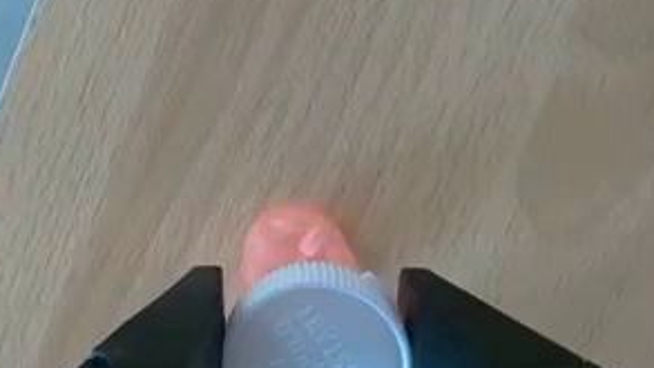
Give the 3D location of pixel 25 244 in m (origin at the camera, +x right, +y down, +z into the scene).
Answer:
(-0.070, 0.014, 0.162)

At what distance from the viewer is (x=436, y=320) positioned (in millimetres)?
90

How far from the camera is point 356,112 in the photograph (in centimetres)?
16.0

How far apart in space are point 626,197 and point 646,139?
0.01 meters

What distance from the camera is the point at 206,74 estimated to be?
0.16 meters

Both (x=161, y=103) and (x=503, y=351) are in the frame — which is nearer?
(x=503, y=351)

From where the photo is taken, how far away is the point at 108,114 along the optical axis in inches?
6.39

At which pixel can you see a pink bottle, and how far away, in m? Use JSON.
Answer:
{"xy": [315, 362], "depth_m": 0.093}

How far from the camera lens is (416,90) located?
0.524 ft

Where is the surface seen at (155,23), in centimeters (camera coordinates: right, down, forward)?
(-4.0, -3.7, 16.2)

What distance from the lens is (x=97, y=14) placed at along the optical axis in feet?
0.54

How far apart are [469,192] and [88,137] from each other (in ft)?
0.28

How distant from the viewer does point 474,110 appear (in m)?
0.16

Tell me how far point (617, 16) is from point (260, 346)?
0.11 meters

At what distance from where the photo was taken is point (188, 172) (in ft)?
0.53

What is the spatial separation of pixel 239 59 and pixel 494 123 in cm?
5.7

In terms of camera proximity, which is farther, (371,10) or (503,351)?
(371,10)
